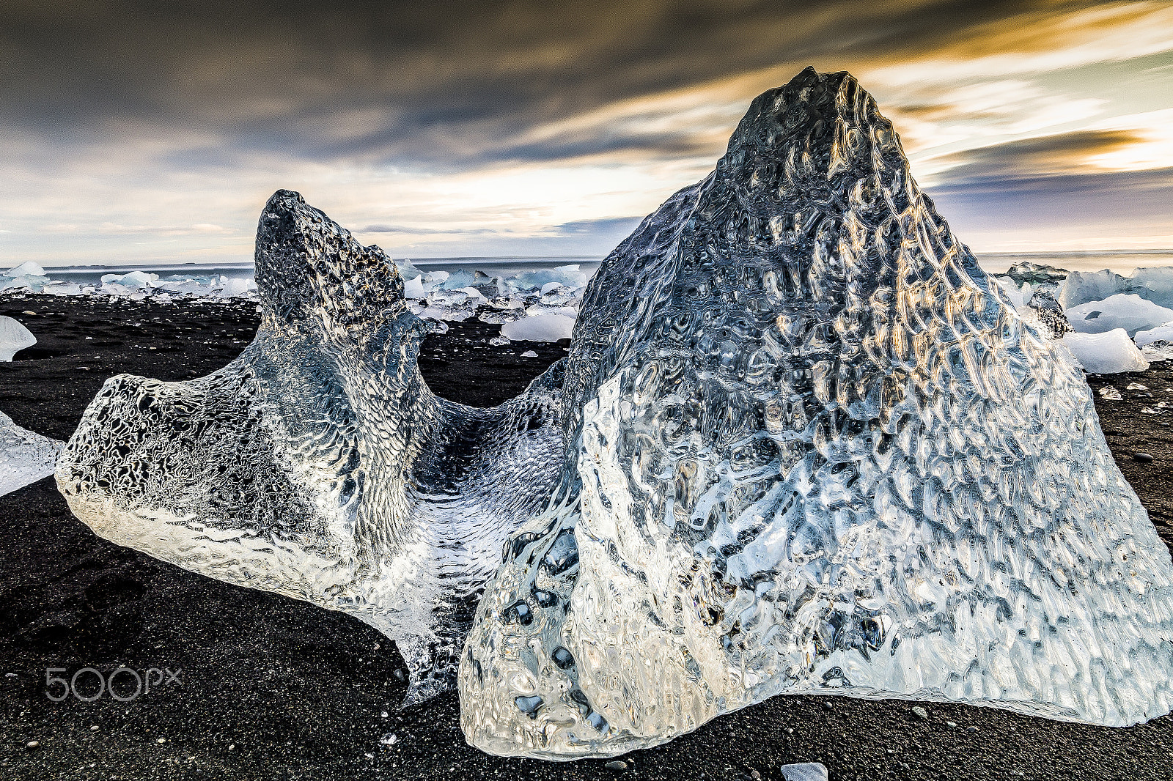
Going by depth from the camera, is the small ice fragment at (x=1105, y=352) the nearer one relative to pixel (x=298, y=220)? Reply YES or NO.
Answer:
NO
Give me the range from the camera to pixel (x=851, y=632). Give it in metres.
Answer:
1.01
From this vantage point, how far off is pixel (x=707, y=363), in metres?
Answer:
1.06
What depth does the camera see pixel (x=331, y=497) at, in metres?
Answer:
1.33
